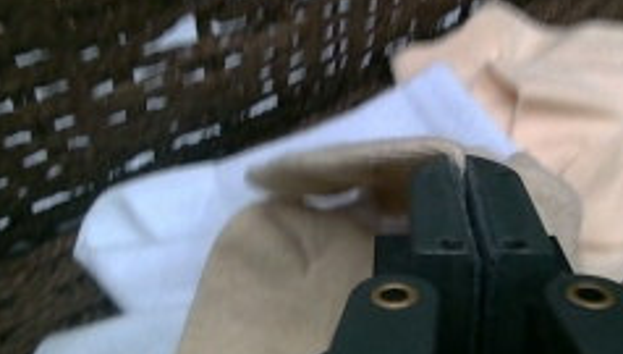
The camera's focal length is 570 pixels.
[request] Give the pixel coordinates of a tan cloth. If it isn't there, say "null".
[reply] (291, 279)
[request] Range to the spot at pixel (113, 200)?
[reply] About 20.6 cm
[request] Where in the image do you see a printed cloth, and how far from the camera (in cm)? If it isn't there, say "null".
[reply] null
[request] Find a white cloth. Give the pixel, then the depth in cm. If it isn't there, say "null".
[reply] (147, 239), 19.6 cm
